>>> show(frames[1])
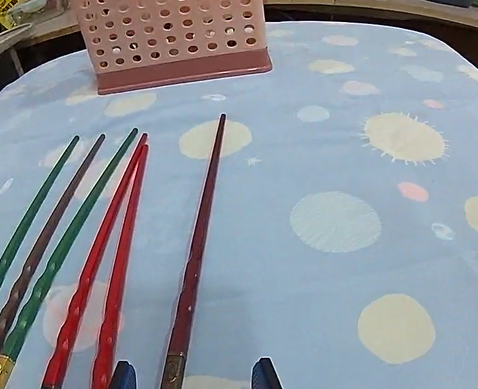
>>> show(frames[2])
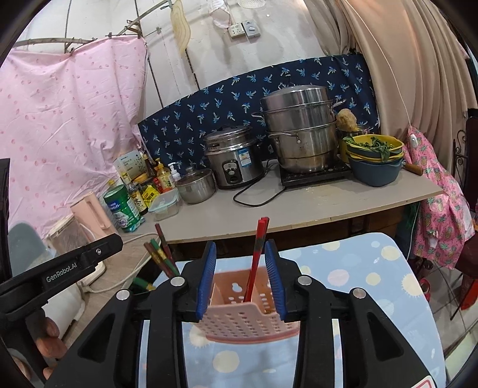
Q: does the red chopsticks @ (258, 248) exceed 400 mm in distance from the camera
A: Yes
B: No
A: B
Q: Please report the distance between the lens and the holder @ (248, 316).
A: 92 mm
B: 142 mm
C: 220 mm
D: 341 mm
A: C
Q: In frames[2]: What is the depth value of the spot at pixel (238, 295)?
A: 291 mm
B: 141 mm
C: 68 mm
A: A
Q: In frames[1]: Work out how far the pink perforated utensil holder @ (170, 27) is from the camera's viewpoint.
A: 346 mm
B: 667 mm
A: A
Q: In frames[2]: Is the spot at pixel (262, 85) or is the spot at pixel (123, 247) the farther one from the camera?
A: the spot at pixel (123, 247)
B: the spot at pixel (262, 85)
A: B
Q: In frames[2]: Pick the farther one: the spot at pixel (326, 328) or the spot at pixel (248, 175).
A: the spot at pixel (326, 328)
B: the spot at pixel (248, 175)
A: B
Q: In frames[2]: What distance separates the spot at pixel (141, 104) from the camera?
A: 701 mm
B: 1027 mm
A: B
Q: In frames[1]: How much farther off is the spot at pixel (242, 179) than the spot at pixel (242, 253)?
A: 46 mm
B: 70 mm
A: A
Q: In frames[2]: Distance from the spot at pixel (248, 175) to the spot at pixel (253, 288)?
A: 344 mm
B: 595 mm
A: B
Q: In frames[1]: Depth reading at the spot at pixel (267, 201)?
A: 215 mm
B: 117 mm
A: A
